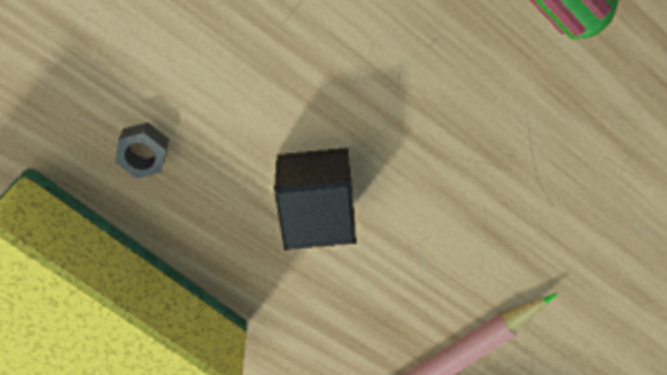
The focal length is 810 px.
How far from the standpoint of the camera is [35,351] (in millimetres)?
281

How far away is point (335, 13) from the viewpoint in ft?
0.85

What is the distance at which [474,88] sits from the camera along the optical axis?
275mm

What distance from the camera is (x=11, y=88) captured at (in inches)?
10.69

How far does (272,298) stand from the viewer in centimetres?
32.1

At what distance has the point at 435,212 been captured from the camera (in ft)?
0.99

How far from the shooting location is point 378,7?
10.20 inches
